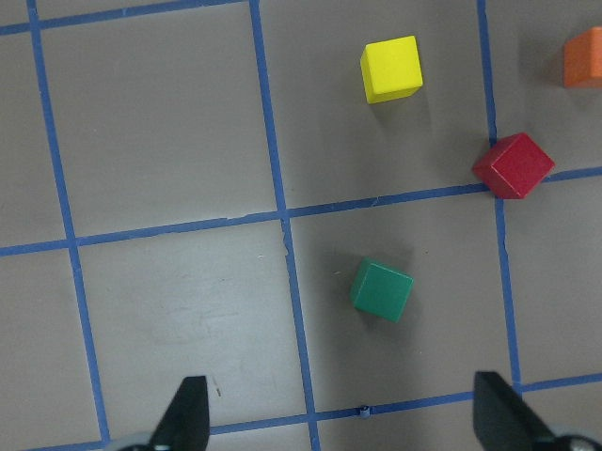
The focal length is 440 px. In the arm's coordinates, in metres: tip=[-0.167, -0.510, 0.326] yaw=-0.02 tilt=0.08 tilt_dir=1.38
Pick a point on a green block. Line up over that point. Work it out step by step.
Green block: pixel (381, 288)
Going straight down, the gripper lands at: (313, 269)
Error right in the picture ≈ 0.068 m
Error up in the picture ≈ -0.015 m
Picture right, in the arm's axes = (cos(yaw), sin(yaw)) = (cos(-0.02), sin(-0.02)) = (1.000, -0.020)
Picture up, in the arm's axes = (-sin(yaw), cos(yaw)) = (0.020, 1.000)
Move = error right × picture right + error up × picture up = 0.068 × (1.000, -0.020) + (-0.015) × (0.020, 1.000) = (0.068, -0.016) m
New position = tip + move = (-0.167, -0.510) + (0.068, -0.016) = (-0.099, -0.526) m
Length of the move = √(0.068² + (-0.016)²) = 0.070 m
Lined up to begin with (within 0.02 m)? 0.070 ≥ 0.02, so no
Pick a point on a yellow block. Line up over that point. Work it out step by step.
Yellow block: pixel (389, 63)
Going straight down, the gripper lands at: (313, 269)
Error right in the picture ≈ 0.078 m
Error up in the picture ≈ 0.209 m
Picture right, in the arm's axes = (cos(yaw), sin(yaw)) = (cos(-0.02), sin(-0.02)) = (1.000, -0.020)
Picture up, in the arm's axes = (-sin(yaw), cos(yaw)) = (0.020, 1.000)
Move = error right × picture right + error up × picture up = 0.078 × (1.000, -0.020) + 0.209 × (0.020, 1.000) = (0.082, 0.207) m
New position = tip + move = (-0.167, -0.510) + (0.082, 0.207) = (-0.085, -0.303) m
Length of the move = √(0.082² + 0.207²) = 0.223 m
Lined up to begin with (within 0.02 m)? 0.223 ≥ 0.02, so no
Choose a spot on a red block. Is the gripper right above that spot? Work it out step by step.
Red block: pixel (514, 164)
Going straight down, the gripper lands at: (313, 269)
Error right in the picture ≈ 0.203 m
Error up in the picture ≈ 0.108 m
Picture right, in the arm's axes = (cos(yaw), sin(yaw)) = (cos(-0.02), sin(-0.02)) = (1.000, -0.020)
Picture up, in the arm's axes = (-sin(yaw), cos(yaw)) = (0.020, 1.000)
Move = error right × picture right + error up × picture up = 0.203 × (1.000, -0.020) + 0.108 × (0.020, 1.000) = (0.205, 0.104) m
New position = tip + move = (-0.167, -0.510) + (0.205, 0.104) = (0.038, -0.406) m
Length of the move = √(0.205² + 0.104²) = 0.230 m
Lined up (within 0.02 m)? 0.230 ≥ 0.02, so no
